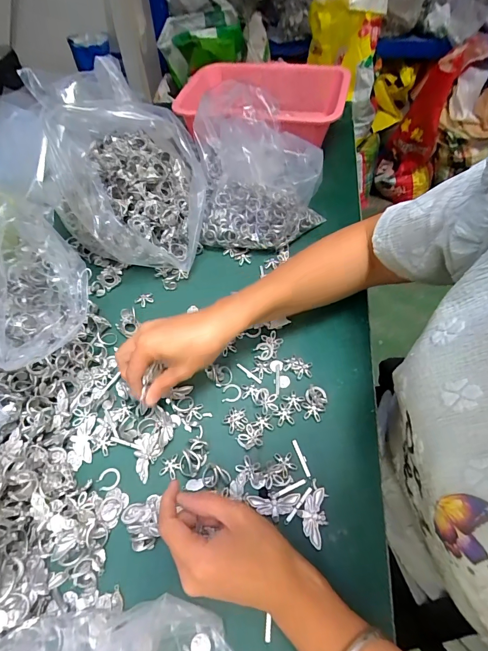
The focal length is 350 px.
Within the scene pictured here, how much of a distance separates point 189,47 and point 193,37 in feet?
0.14

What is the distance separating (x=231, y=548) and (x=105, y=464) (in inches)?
6.91

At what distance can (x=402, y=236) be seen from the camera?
0.34 m

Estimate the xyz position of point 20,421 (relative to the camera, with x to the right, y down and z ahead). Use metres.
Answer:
(-0.232, 0.100, 0.353)

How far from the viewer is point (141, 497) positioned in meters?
0.33

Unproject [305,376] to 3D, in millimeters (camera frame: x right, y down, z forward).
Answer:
(69, 59, 402)

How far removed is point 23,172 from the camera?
2.060ft

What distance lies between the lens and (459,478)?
220mm

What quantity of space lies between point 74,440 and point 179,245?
0.29 m

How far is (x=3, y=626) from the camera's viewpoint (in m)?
0.25

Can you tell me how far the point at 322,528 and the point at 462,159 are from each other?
1.73m

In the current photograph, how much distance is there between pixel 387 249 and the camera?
0.36 meters

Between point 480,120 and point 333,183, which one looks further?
point 480,120

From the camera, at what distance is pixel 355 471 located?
1.134 ft

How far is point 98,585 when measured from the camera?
0.957 ft

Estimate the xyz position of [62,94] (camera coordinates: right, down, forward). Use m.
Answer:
(-0.284, -0.360, 0.547)

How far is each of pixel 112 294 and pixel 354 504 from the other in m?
0.39

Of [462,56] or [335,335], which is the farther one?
[462,56]

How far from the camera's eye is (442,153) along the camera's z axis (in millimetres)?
1574

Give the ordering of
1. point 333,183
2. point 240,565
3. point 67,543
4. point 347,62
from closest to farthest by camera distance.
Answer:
point 240,565 → point 67,543 → point 333,183 → point 347,62

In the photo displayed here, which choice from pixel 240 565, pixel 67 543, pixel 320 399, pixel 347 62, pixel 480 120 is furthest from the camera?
pixel 480 120

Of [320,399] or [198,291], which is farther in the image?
[198,291]

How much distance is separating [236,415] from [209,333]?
0.347 feet
